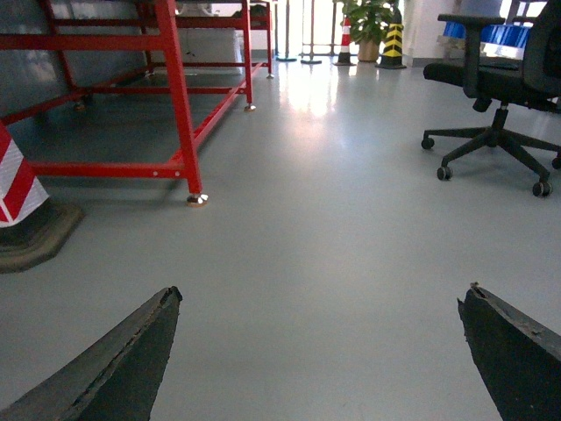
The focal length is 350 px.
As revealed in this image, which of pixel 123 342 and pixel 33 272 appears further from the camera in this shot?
pixel 33 272

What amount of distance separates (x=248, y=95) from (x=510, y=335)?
262.7cm

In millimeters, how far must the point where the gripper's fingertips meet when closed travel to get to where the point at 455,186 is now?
1567

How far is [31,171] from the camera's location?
1.114 meters

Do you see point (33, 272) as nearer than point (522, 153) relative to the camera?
Yes

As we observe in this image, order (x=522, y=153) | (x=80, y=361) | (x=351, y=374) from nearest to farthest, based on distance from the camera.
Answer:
(x=80, y=361) → (x=351, y=374) → (x=522, y=153)

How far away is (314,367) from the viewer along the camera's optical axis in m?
0.751

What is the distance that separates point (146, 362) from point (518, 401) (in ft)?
0.283

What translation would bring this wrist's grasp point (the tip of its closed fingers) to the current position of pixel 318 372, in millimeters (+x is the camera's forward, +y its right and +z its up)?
(638, 57, -302)

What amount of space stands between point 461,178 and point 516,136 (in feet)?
1.138

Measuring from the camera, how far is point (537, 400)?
7.3 cm

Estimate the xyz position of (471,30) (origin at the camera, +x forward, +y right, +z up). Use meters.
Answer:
(1.335, 0.702, 0.718)

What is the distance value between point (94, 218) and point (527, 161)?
172.8 cm

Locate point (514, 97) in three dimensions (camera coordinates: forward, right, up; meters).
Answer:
(1.337, 0.871, 0.460)

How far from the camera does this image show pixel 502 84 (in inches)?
52.47

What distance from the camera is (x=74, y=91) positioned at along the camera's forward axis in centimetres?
252.5

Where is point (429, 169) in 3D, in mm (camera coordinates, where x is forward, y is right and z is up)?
(1641, 667, 226)

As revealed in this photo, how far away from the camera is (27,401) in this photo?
6.4 cm

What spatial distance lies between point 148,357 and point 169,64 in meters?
1.153

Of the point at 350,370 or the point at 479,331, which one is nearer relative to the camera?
the point at 479,331

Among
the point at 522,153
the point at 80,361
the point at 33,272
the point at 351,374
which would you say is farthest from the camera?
the point at 522,153

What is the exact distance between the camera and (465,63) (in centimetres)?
139.1

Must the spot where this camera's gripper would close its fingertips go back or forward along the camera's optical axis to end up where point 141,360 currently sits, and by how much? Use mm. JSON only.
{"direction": "back", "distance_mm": 18}

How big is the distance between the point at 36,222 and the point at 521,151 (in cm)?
186.4

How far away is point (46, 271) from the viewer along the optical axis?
3.297 feet

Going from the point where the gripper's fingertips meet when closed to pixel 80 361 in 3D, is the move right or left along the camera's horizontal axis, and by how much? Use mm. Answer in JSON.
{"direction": "left", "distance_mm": 52}

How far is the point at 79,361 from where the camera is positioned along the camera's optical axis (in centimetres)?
7.4
